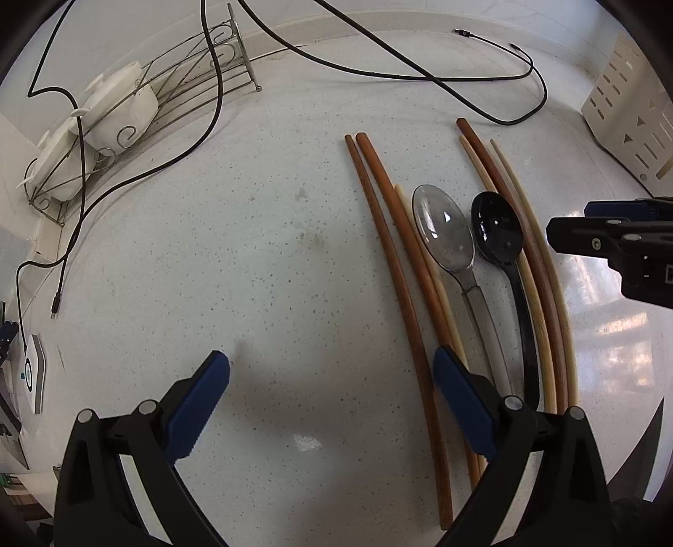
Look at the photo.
Input: Answer this for the image: the spot at column 313, row 233 closer to the camera than the spot at column 376, row 108?
Output: yes
Input: Answer this for the image: the spot at column 330, row 365 closer to the camera than the spot at column 137, row 219?
Output: yes
Input: Answer this for the image: the spot at column 451, row 193 closer to the camera than the spot at column 369, row 450?
Output: no
Input: Give me the range from the camera to the spot at column 274, row 286. In millimetres, please.
Output: The depth is 134 millimetres.
Input: Estimate the distance that separates the spot at column 376, row 108 and the spot at column 274, row 286. In millimetres, please.
Output: Close to 154 millimetres.
